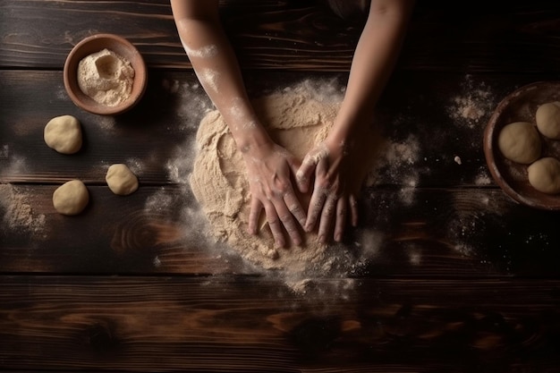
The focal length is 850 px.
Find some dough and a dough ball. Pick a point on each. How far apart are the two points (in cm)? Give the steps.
Dough: pixel (233, 184), depth ≈ 144.8 cm
Dough ball: pixel (520, 142), depth ≈ 142.9 cm
Difference in the image plane ≈ 49.0 cm
Depth difference = 144.8 − 142.9 = 1.9 cm
Distance = √(difference in the image plane² + depth difference²) = √(49.0² + 1.9²) = 49.0 cm
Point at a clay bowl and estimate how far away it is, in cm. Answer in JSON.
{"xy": [96, 47], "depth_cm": 146.7}
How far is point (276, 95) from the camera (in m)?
1.497
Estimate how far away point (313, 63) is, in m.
1.513
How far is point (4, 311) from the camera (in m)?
1.448
